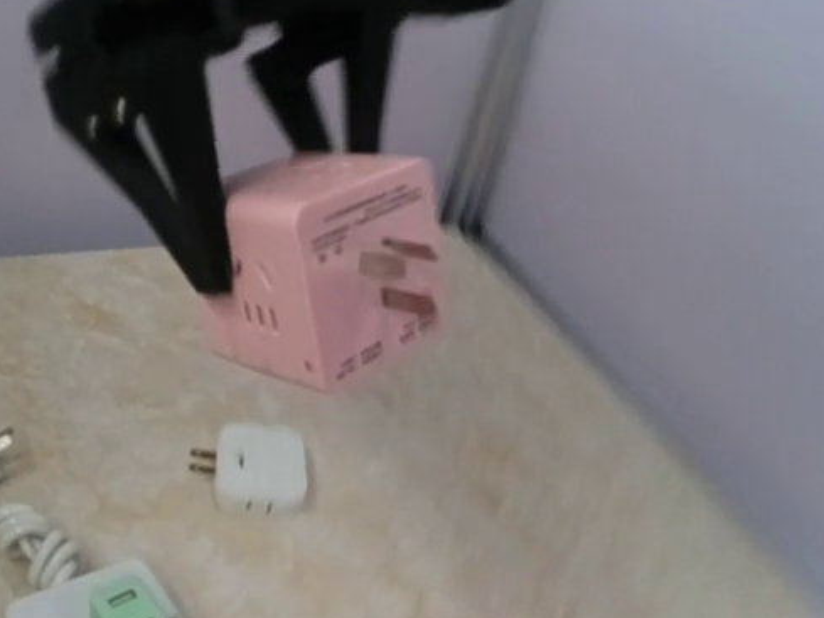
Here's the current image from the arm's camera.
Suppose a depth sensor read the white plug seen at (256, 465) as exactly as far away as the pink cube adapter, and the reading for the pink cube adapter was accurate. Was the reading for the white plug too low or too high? Too low
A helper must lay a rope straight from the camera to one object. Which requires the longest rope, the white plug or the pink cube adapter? The white plug
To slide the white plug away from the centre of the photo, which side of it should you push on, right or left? Right
